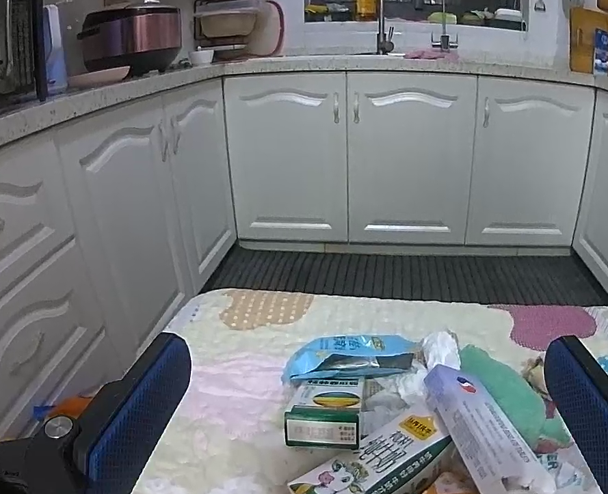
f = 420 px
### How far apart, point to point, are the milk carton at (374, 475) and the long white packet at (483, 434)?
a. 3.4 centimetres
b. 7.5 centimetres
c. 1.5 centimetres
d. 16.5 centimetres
b. 7.5 centimetres

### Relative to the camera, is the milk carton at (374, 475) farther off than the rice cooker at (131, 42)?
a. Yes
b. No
b. No

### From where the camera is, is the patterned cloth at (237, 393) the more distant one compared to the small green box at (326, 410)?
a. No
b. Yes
b. Yes

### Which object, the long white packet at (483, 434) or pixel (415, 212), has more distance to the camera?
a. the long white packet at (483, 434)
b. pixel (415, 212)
b. pixel (415, 212)

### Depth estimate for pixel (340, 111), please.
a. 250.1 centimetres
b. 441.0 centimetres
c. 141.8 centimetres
c. 141.8 centimetres

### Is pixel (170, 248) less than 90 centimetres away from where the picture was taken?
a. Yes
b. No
b. No

